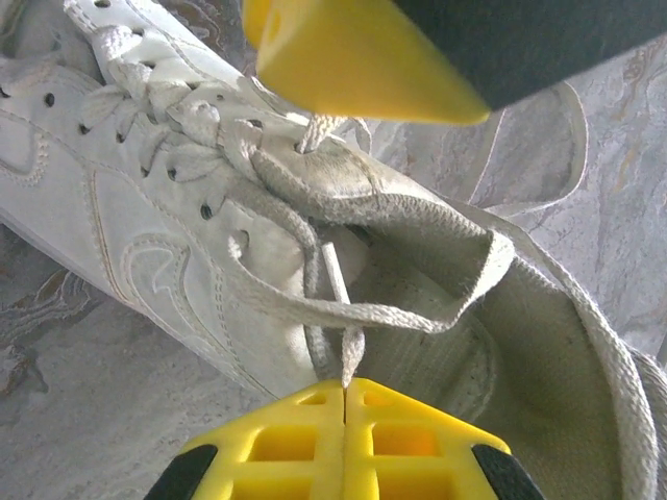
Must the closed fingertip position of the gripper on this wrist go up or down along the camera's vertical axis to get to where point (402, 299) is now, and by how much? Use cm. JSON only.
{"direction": "up", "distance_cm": 2.0}

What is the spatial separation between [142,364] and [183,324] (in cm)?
7.1

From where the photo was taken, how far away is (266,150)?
3.39 inches

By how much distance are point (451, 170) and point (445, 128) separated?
22 mm

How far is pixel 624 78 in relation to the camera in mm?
229

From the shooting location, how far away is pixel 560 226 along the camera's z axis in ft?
0.701

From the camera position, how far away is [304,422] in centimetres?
7.1

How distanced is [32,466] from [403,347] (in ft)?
0.512

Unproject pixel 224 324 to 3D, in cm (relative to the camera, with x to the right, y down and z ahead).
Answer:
(-2.9, 1.9, 10.2)

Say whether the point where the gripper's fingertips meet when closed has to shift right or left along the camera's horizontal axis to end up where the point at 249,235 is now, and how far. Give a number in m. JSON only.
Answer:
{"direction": "left", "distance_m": 0.020}

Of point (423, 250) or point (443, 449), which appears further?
point (423, 250)

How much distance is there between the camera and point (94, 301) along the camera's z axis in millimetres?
171

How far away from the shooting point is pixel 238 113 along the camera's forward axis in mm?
95

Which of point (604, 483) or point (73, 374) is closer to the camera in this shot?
point (604, 483)

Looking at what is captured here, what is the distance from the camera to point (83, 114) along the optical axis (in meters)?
0.110

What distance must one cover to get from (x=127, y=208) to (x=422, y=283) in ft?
0.290

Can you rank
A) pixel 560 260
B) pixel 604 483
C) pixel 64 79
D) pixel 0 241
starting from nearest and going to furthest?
1. pixel 604 483
2. pixel 64 79
3. pixel 0 241
4. pixel 560 260

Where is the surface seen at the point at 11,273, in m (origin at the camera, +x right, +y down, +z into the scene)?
(-0.134, 0.009, 0.166)

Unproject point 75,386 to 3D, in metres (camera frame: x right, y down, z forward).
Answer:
(-0.109, 0.056, 0.167)

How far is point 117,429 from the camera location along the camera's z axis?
169 millimetres

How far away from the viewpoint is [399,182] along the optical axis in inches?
3.93

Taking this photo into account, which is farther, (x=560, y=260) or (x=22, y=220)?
(x=560, y=260)

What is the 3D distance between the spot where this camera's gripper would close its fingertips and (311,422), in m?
0.023

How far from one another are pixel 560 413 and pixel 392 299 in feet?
0.177

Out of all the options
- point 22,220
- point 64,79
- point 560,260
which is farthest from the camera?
point 560,260

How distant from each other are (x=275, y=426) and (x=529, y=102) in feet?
0.703

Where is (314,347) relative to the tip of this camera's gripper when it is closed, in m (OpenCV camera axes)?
(-0.007, -0.012, 0.003)
